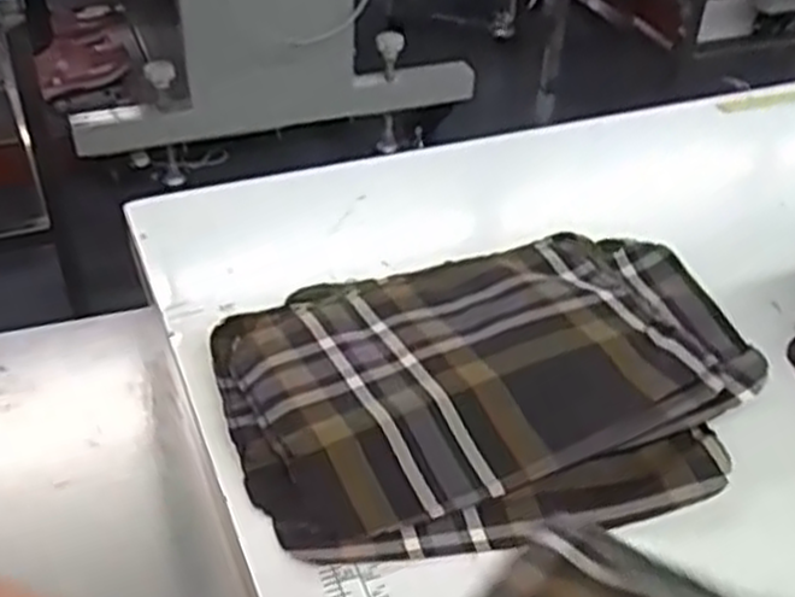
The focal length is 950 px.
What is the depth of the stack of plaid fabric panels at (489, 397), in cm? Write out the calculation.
Edges: (239, 466), (764, 356)
True size ≈ 24.7 cm
Size in the image = √((764 - 239)² + (466 - 356)²) = 536 px
Distance from the camera = focal length · true size / size in the image = 950 · 24.7 / 536 = 43.8 cm
